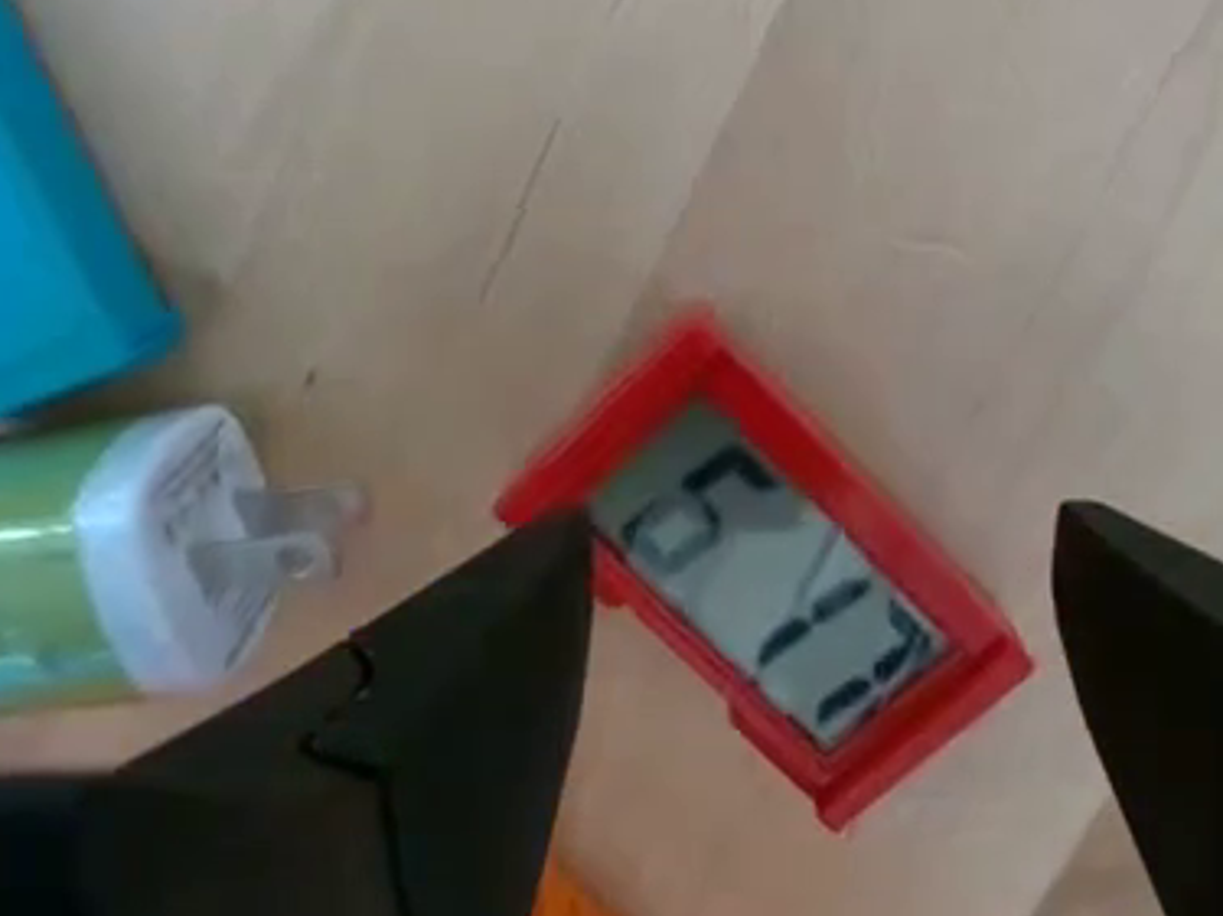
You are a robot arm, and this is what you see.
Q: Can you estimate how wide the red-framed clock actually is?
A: 0.034 metres
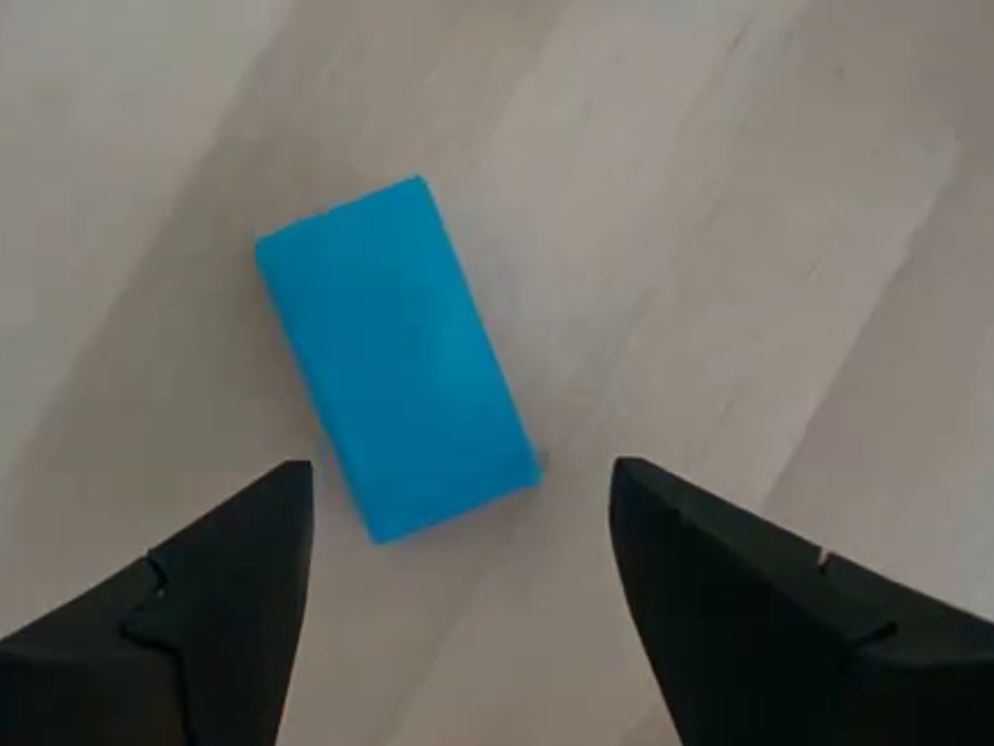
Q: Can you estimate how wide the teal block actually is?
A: 0.035 metres
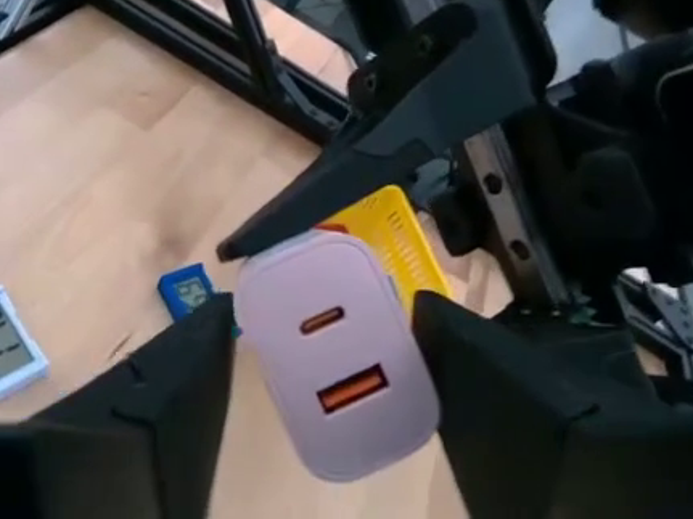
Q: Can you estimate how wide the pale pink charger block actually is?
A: 0.028 metres
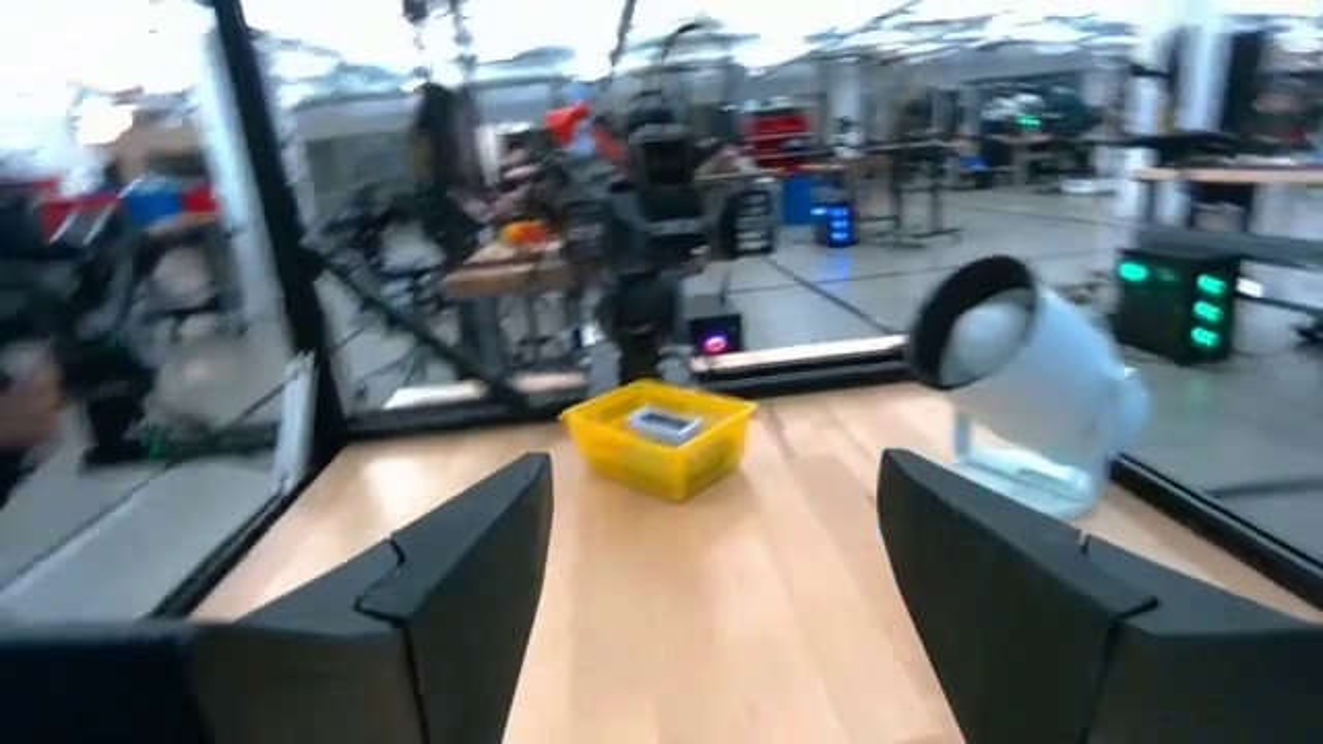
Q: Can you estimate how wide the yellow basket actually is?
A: 0.171 metres
